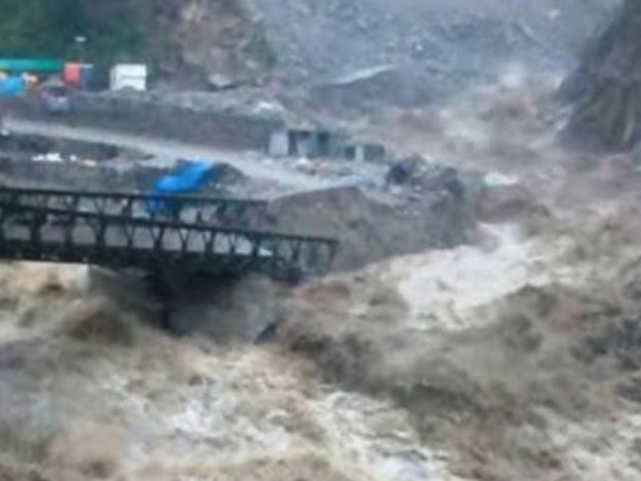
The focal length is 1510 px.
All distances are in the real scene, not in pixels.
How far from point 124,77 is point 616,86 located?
18.8m

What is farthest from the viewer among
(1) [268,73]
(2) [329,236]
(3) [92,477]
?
(1) [268,73]

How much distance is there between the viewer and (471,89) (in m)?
67.0

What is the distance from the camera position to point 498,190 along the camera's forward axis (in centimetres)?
4234

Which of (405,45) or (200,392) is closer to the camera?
(200,392)

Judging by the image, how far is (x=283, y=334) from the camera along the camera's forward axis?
26951 millimetres

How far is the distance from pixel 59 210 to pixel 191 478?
6.41 meters

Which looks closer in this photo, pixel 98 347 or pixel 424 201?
pixel 98 347

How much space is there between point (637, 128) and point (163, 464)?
3772 cm

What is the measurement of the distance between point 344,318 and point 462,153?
2564 centimetres

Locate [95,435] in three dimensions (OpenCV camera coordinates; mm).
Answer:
(-3204, 2769, 21400)

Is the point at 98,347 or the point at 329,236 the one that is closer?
the point at 98,347

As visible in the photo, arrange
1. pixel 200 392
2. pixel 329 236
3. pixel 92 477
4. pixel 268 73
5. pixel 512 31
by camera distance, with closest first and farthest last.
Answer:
pixel 92 477, pixel 200 392, pixel 329 236, pixel 268 73, pixel 512 31

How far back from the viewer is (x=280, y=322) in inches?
1078

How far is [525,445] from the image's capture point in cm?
2221

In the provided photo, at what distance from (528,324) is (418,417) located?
5.52 meters

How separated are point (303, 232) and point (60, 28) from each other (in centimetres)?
2396

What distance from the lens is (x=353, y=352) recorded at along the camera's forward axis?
25661 mm

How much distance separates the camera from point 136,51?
54436 mm

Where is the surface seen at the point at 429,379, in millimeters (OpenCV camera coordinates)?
(1727, 2216, 24106)

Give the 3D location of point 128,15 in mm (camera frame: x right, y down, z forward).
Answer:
(-7025, -8256, 55003)

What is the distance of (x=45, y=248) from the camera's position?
24645 millimetres

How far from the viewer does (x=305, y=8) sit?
6377 cm
